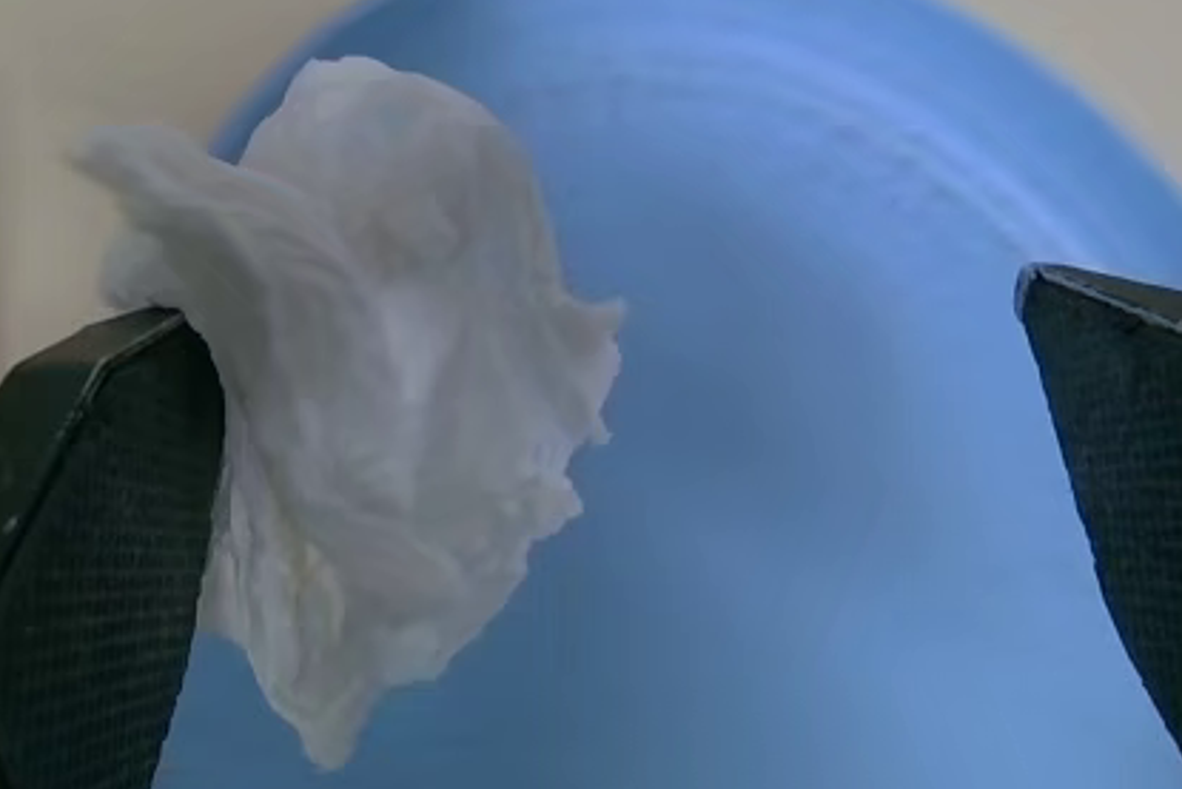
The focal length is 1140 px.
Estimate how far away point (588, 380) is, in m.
0.112
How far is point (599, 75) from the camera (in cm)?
18.8
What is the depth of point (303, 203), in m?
0.094
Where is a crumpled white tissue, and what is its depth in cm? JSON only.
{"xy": [368, 348], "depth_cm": 9.4}
